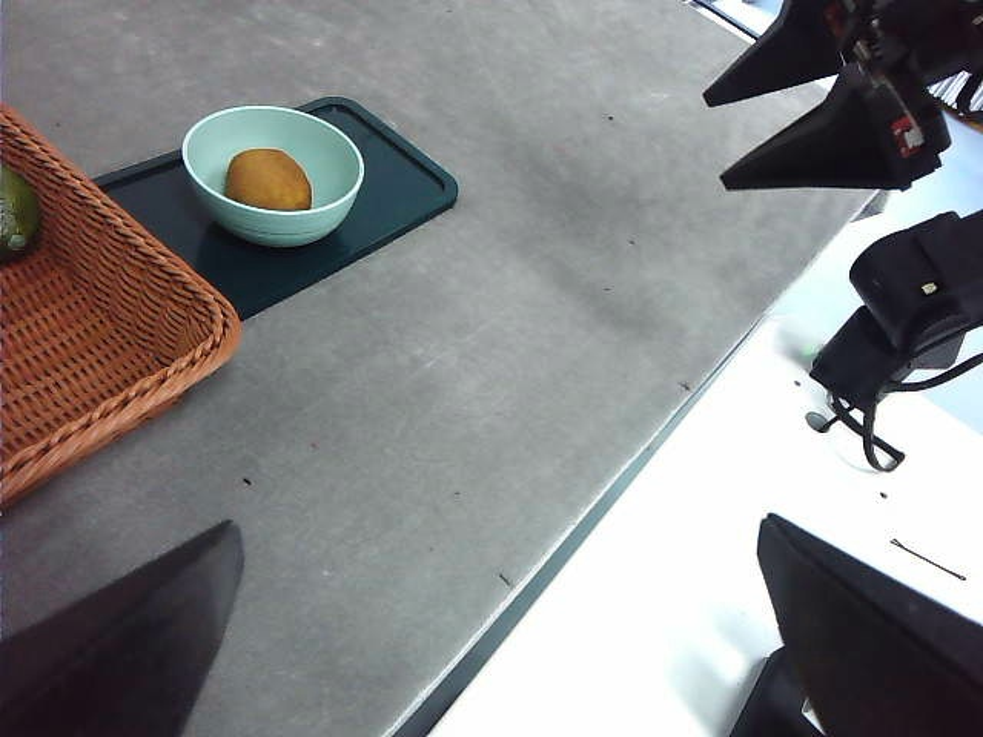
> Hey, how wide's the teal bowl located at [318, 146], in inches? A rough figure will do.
5 in.
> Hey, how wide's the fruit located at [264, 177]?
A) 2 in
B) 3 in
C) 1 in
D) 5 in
A)
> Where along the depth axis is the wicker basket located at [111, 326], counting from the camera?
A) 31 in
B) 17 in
B)
